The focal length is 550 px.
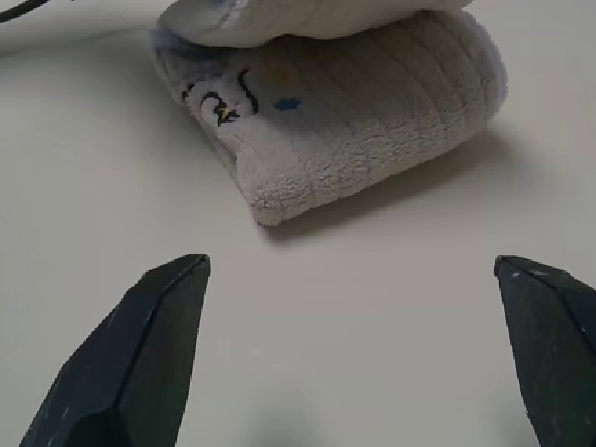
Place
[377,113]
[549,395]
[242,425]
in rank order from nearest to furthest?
[549,395]
[242,425]
[377,113]

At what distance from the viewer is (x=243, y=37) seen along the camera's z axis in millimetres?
223

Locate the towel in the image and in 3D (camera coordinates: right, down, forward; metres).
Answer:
(342,105), at (0.020, -0.053, 0.246)

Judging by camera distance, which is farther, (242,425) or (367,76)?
(367,76)

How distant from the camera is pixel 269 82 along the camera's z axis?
256 millimetres

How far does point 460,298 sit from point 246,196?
0.307 feet

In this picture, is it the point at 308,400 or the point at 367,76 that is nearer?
the point at 308,400

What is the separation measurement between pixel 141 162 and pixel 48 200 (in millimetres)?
45

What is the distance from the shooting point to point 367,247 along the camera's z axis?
221 millimetres

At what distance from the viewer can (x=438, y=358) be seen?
0.618 feet

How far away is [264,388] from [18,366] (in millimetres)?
85

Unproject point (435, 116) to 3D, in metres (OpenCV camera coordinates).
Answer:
(0.060, -0.047, 0.239)

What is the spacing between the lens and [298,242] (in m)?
0.22

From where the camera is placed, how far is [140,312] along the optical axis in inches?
3.83

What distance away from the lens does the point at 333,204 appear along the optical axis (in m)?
0.24

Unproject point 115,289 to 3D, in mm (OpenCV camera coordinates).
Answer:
(-70, 25, 206)

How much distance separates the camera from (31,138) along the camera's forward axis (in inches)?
10.54
